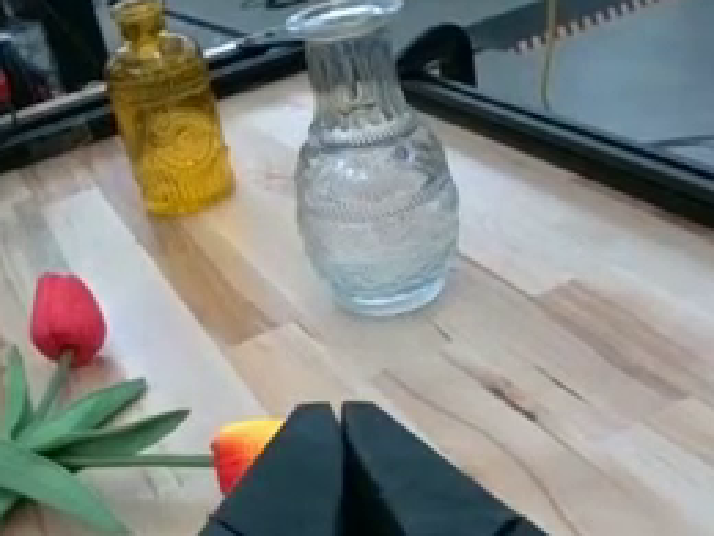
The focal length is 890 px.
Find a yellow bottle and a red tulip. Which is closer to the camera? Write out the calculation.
Yellow bottle: pixel (160, 81), depth ≈ 52.6 cm
Red tulip: pixel (67, 328), depth ≈ 40.7 cm
Compare the depths: 40.7 < 52.6
Closer to the camera: red tulip
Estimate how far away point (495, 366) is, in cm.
35.7
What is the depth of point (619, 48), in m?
3.42
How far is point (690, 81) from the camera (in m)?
3.02
